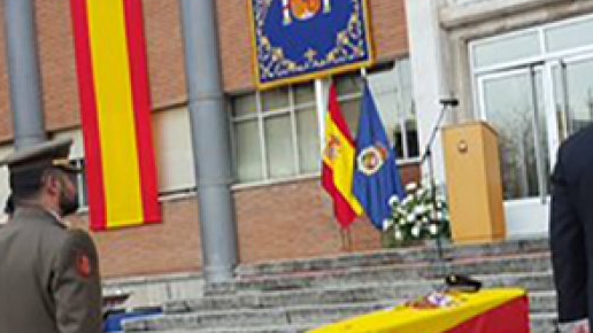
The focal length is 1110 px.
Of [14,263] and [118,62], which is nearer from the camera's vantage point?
[14,263]

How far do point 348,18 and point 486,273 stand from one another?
21.3ft

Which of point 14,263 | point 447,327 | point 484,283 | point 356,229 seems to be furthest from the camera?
point 356,229

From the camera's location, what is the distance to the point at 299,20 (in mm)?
17537

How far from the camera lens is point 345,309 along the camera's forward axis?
1200 centimetres

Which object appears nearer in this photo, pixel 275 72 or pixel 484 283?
pixel 484 283

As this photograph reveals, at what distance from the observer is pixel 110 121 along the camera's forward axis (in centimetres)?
1995

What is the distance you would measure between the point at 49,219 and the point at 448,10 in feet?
40.7

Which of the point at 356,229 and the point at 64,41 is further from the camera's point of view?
the point at 64,41

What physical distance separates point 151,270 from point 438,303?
13.1 m

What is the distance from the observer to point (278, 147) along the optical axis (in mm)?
18200

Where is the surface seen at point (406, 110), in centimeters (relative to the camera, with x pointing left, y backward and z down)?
(-164, -1658, -83)

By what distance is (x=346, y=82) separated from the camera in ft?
57.0

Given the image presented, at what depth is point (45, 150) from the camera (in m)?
4.32

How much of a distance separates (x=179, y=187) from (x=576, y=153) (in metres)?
15.4

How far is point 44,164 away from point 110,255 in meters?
16.1

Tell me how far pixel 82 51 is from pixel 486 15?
8.01 m

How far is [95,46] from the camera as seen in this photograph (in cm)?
2015

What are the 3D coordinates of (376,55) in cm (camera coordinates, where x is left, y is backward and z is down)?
(-121, -1683, -167)

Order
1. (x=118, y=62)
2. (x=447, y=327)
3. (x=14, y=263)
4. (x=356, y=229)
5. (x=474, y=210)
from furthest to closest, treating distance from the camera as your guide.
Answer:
(x=118, y=62), (x=356, y=229), (x=474, y=210), (x=447, y=327), (x=14, y=263)

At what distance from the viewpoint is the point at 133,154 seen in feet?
64.5

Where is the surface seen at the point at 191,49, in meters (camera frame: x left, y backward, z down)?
(1.74, -18.59, -1.93)

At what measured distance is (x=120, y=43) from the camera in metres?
19.8
